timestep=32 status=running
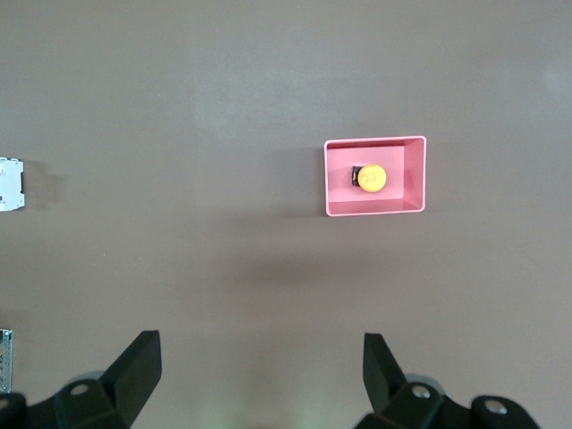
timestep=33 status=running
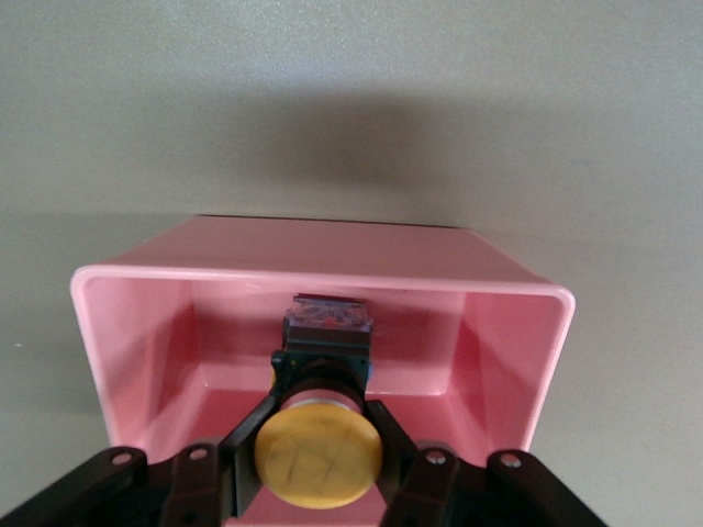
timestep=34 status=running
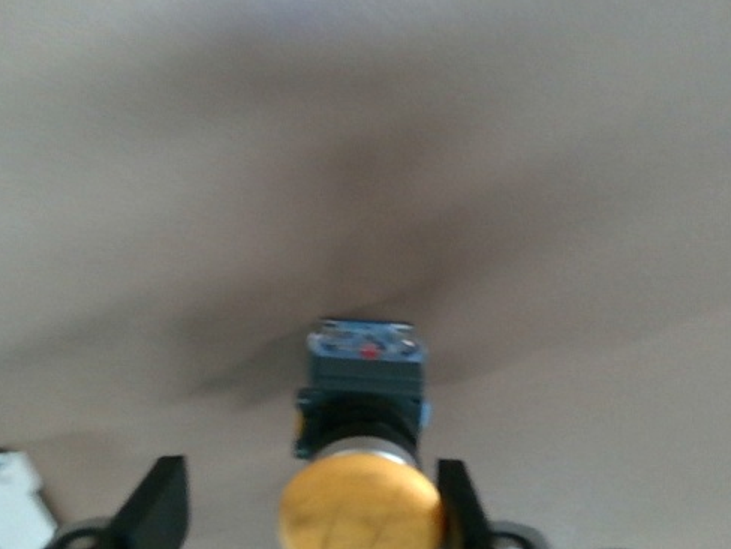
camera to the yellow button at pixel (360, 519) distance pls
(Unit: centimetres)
~12.9 cm
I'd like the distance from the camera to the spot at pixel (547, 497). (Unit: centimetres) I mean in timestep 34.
~23.2 cm
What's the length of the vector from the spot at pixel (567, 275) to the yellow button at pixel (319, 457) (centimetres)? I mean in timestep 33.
~14.6 cm
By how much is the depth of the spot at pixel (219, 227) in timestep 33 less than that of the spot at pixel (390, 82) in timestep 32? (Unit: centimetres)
36.9 cm
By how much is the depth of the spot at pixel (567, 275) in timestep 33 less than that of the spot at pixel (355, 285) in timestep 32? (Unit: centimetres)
39.6 cm
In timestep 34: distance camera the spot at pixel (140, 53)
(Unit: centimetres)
~16.0 cm
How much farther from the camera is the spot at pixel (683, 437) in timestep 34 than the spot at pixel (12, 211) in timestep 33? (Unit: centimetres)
4.5 cm
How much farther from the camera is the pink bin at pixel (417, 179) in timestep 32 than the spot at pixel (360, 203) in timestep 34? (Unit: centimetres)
32.9 cm
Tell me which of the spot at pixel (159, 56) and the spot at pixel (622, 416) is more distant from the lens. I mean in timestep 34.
The spot at pixel (622, 416)
